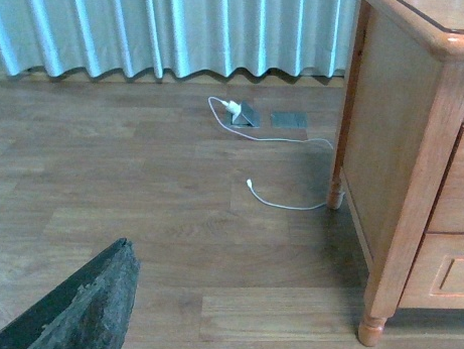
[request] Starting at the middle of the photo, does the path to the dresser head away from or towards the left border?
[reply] away from
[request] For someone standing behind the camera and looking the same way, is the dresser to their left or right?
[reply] right
